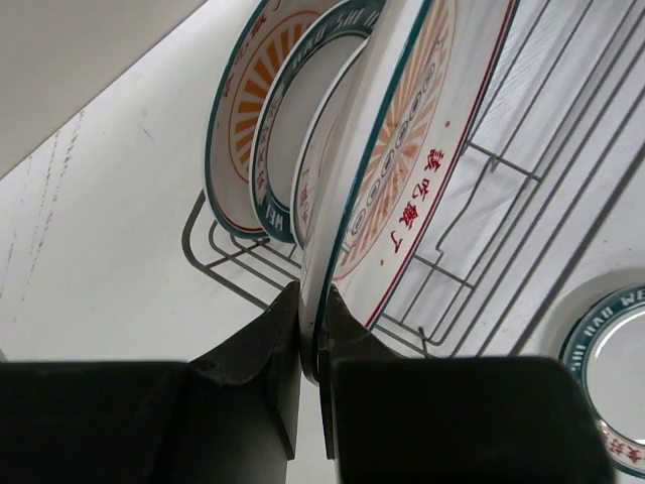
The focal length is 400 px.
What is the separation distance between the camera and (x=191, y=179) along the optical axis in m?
0.401

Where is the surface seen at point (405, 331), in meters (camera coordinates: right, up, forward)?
(0.078, -0.081, 0.383)

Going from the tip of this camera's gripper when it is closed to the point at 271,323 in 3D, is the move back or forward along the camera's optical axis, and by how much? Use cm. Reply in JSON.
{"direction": "back", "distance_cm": 5.0}

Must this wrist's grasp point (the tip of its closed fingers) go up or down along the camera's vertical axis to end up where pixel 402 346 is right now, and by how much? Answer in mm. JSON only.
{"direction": "down", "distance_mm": 80}

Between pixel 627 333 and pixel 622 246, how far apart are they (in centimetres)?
7.7

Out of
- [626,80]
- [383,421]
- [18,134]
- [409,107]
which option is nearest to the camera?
[383,421]

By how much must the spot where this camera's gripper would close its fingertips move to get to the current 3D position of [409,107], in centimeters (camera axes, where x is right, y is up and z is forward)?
(4.0, 7.4, 1.2)

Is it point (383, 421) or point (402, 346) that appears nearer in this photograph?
point (383, 421)

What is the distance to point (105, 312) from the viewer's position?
425 millimetres

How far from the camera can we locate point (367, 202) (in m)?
0.197

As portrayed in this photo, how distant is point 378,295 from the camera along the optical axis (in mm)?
221

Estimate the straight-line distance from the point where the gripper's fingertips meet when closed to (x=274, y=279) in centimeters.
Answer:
25.3

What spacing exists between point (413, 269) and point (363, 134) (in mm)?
295

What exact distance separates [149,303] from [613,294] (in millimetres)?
445

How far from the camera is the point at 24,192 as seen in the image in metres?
0.426

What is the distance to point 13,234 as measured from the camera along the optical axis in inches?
16.98

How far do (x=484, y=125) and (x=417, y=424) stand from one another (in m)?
0.378

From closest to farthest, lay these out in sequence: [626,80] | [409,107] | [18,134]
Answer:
1. [409,107]
2. [626,80]
3. [18,134]

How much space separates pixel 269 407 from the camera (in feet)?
0.211

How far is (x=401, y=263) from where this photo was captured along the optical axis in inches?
9.22

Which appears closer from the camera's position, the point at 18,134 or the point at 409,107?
the point at 409,107

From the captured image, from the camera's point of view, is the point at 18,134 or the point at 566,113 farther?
the point at 18,134

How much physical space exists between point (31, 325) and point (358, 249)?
0.421m

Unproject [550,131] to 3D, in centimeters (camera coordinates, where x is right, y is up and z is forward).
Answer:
(20.3, 10.5, 35.2)

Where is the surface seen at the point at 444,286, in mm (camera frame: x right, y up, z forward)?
(114, -37, 376)

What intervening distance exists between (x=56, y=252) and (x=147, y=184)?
0.131 m

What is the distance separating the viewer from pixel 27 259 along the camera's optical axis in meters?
0.431
